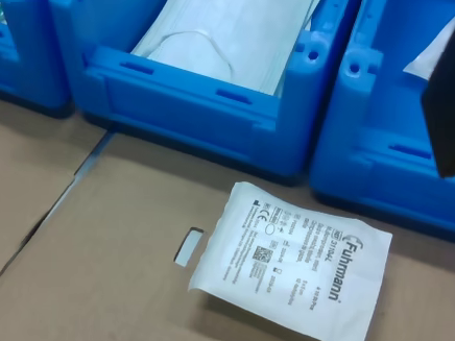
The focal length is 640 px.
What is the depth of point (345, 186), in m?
0.357
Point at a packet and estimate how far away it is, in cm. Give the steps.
Pixel: (294, 264)
Edge pixels: (214, 229), (378, 298)
Size in pixels = √((378 - 214)² + (298 - 229)²) = 178 px
Actual size ≈ 8.5 cm
Distance = focal length × actual size / size in pixels = 640 × 8.5 / 178 = 30.6 cm
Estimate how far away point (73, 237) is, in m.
0.362
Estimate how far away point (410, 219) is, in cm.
36.8
